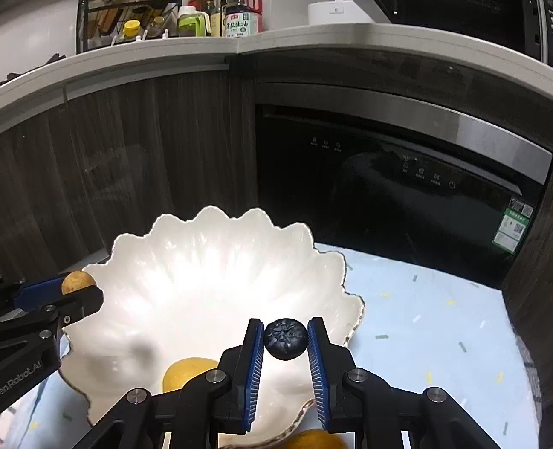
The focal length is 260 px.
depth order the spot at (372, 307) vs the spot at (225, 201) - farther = the spot at (225, 201)
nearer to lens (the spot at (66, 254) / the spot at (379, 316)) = the spot at (379, 316)
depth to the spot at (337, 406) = 58 millimetres
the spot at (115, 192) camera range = 446 millimetres
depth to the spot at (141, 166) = 471 millimetres
